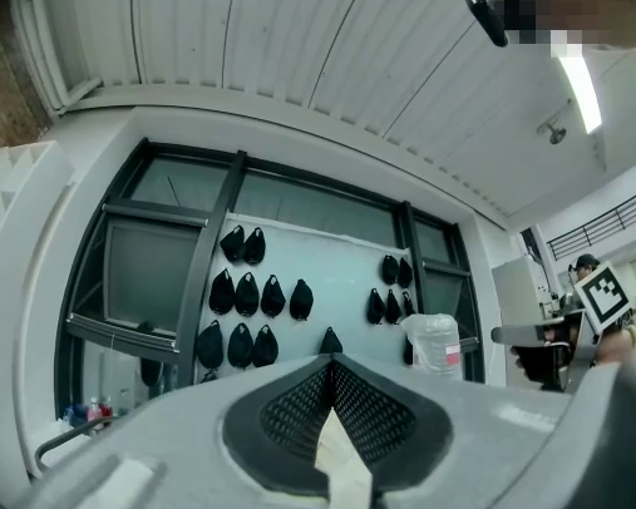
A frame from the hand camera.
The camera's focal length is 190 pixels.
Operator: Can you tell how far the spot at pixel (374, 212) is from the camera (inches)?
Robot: Roughly 77.1 inches from the viewpoint.
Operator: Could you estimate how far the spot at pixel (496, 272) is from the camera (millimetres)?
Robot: 1594 millimetres from the camera.
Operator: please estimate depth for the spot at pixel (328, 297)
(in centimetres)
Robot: 134.0 centimetres from the camera.
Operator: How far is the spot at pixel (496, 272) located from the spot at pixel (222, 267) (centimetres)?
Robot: I'd say 262.9 centimetres.
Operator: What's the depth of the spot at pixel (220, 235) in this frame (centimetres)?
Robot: That's 123.8 centimetres.
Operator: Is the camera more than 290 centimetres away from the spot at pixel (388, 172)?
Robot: No
